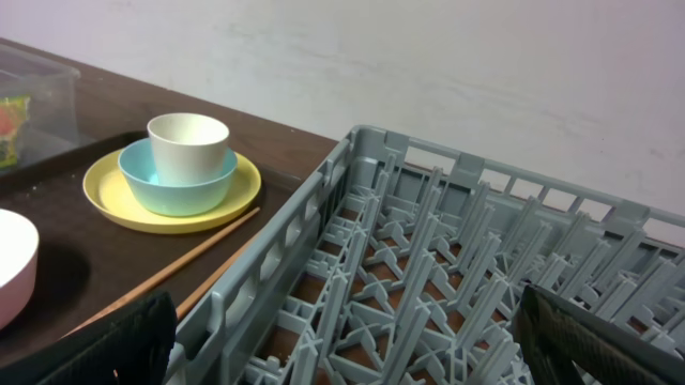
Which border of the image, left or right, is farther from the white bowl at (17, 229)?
right

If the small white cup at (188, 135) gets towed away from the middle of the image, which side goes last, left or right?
right

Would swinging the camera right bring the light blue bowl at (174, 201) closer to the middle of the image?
no

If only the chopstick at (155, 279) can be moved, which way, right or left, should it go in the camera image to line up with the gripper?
right

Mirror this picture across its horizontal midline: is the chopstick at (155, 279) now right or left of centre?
left

